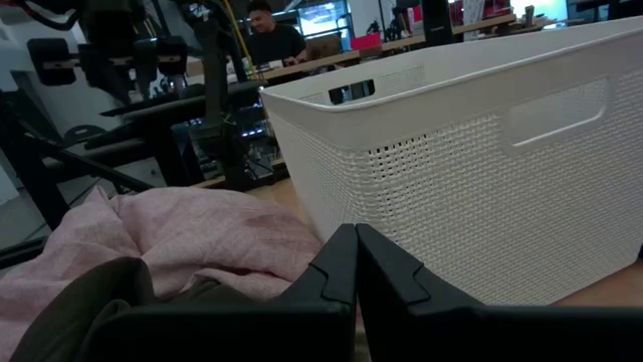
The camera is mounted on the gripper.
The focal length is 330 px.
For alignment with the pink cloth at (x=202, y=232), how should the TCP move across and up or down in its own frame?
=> Shift 14.2 cm to the left and 11.8 cm down.
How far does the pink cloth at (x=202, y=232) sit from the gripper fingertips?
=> Around 28.1 cm to the pink cloth at (x=202, y=232).
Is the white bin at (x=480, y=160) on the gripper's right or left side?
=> Right, I think.
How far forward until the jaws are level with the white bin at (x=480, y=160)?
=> 9.3 cm more.
